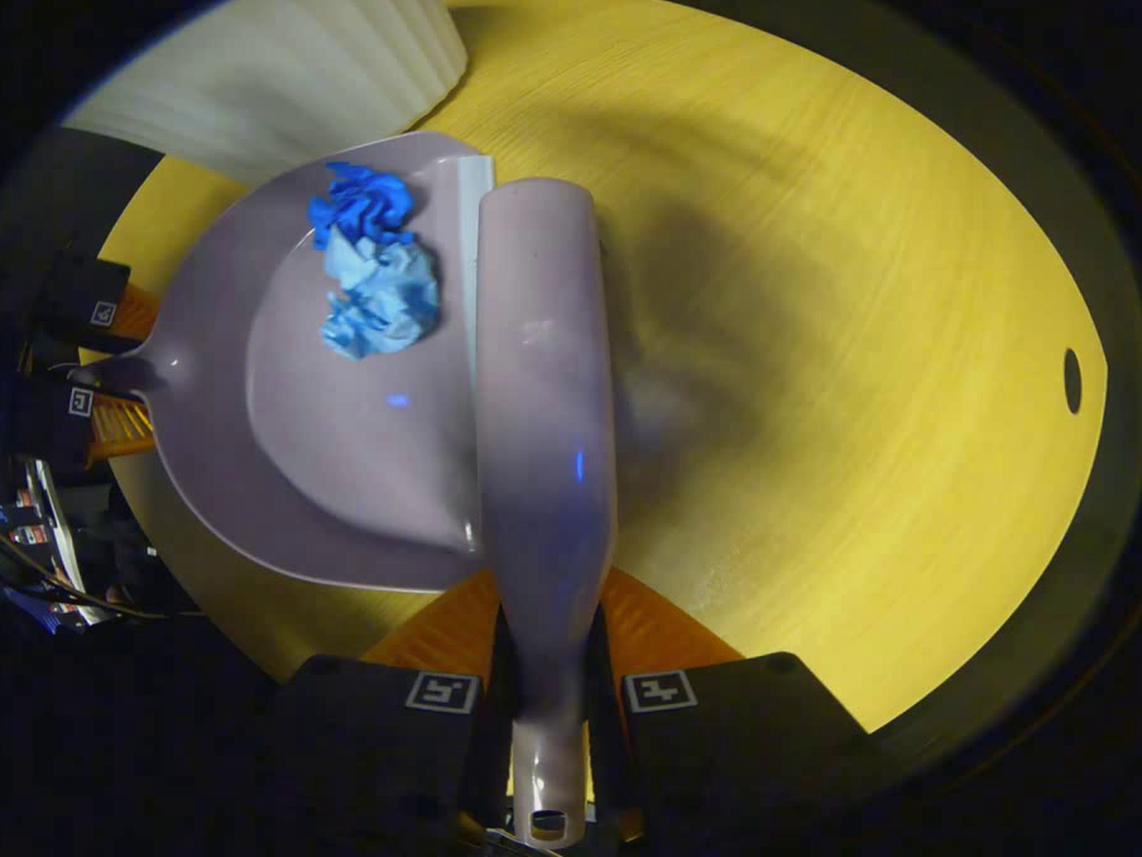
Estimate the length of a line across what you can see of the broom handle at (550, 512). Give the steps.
Actual size: about 3.8 cm
Edge pixels: (481, 516), (616, 509)
Apparent size = sqrt((616 - 481)^2 + (516 - 509)^2) = 135 px
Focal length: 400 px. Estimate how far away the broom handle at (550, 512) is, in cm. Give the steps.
Depth = focal length * actual size / apparent size = 400 * 3.8 / 135 = 11.3 cm
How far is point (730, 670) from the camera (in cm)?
6.4
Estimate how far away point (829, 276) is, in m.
0.157
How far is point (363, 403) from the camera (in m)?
0.185
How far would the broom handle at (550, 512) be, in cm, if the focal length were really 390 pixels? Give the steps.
Depth = focal length * actual size / apparent size = 390 * 3.8 / 135 = 11.0 cm
